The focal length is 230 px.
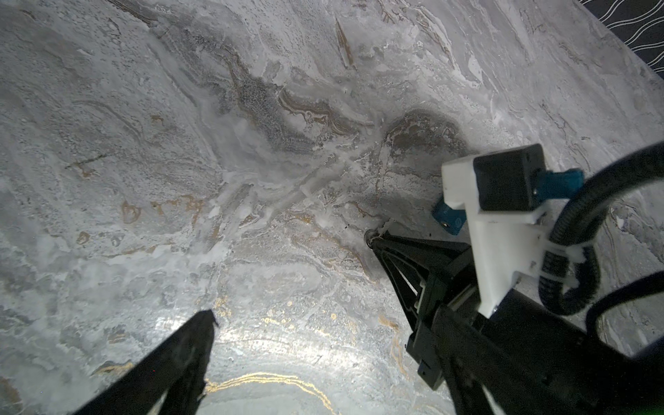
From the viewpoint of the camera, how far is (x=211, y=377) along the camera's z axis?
0.631 ft

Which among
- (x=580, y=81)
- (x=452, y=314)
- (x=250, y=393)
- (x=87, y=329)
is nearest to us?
(x=452, y=314)

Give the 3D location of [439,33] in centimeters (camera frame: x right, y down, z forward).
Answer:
(14.2, -18.9, 29.2)

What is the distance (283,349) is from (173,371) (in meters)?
0.161

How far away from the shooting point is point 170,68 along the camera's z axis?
0.199 m

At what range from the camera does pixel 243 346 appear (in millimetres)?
201

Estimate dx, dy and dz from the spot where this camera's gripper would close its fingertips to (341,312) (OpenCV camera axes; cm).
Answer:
(1.5, 5.8, 13.5)

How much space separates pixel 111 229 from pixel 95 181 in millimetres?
37

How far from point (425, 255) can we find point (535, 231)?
7.4 cm

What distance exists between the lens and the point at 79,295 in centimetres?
17.0

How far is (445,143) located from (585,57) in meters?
0.342

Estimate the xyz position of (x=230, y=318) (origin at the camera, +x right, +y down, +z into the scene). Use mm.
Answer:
(-83, 100, 199)

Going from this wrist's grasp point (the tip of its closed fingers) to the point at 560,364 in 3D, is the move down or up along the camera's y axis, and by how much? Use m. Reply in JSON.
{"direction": "down", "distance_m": 0.032}

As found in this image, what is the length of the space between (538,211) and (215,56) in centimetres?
26.0

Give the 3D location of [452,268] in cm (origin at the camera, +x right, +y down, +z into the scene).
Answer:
(8.8, 4.8, 16.2)

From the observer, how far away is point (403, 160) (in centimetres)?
26.3

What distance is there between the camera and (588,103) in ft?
1.240

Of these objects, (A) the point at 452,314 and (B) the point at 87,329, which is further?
(B) the point at 87,329

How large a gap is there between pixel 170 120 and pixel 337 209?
0.540 feet

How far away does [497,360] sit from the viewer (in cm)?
6.5

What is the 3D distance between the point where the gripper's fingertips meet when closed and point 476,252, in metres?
0.101

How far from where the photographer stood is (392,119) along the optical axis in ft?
0.861

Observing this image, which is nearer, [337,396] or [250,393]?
[250,393]

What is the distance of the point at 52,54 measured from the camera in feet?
0.574

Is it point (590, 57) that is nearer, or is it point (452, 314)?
point (452, 314)

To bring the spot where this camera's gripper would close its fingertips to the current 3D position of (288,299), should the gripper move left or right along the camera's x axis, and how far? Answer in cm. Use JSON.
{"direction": "left", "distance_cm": 3.5}

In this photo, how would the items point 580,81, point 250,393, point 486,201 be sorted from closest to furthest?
point 486,201 < point 250,393 < point 580,81
